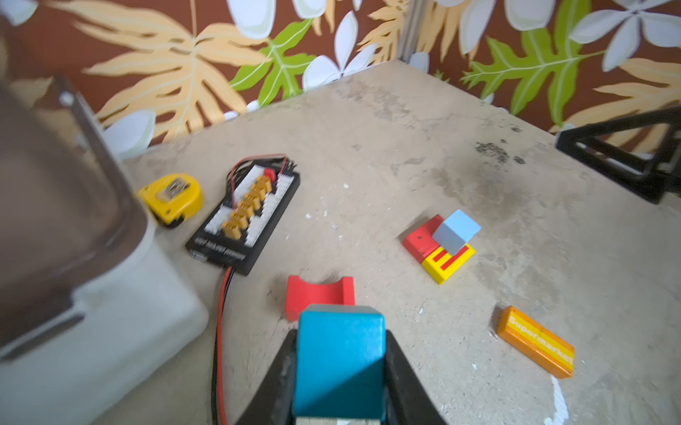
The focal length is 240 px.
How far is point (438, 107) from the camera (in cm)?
48.8
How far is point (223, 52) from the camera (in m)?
0.372
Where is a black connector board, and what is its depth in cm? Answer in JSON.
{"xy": [209, 245], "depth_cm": 24.2}
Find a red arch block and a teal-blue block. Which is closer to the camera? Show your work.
Red arch block: at (303, 294), depth ≈ 21.6 cm
Teal-blue block: at (341, 332), depth ≈ 7.9 cm
Depths: 7.9 < 21.6
Closer to the camera: teal-blue block
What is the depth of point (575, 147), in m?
0.209
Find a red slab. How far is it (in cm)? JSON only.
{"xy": [419, 244], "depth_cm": 26.9}
